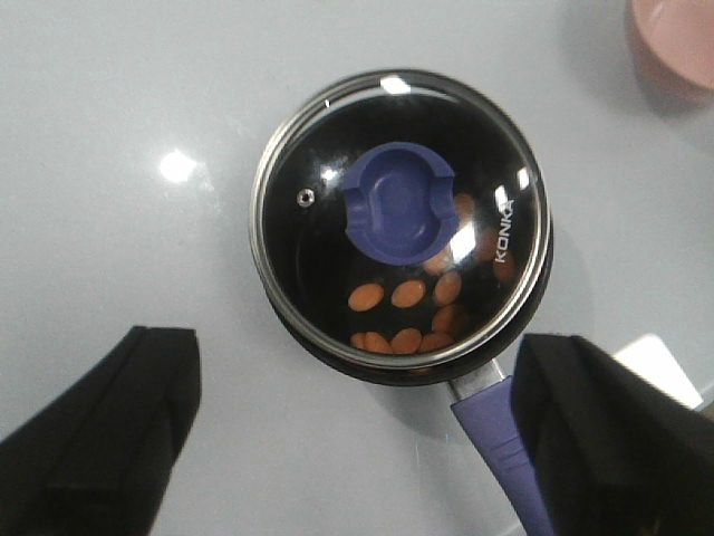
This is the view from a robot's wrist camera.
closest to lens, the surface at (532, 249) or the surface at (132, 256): surface at (532, 249)
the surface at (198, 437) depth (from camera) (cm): 38.4
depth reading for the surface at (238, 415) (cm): 38.6
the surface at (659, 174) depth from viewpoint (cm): 40.7
